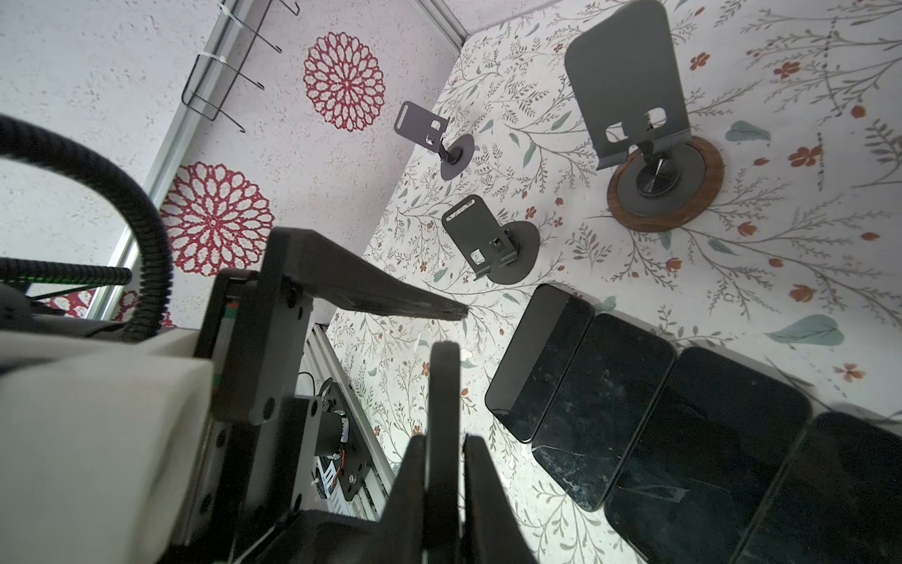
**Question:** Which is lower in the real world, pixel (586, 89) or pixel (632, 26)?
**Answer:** Pixel (586, 89) is lower.

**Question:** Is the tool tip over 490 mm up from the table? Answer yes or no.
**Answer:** No

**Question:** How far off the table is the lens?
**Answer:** It's 310 mm up.

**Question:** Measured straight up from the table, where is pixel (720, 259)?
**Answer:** It's 0 mm up.

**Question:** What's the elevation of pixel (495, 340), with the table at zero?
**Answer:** It's 0 mm up.

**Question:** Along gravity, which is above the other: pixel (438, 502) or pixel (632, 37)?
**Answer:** It's pixel (438, 502).

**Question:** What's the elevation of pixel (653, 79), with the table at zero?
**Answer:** It's 104 mm up.

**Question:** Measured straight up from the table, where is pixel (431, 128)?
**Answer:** Its height is 70 mm.

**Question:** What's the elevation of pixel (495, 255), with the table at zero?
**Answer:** It's 47 mm up.

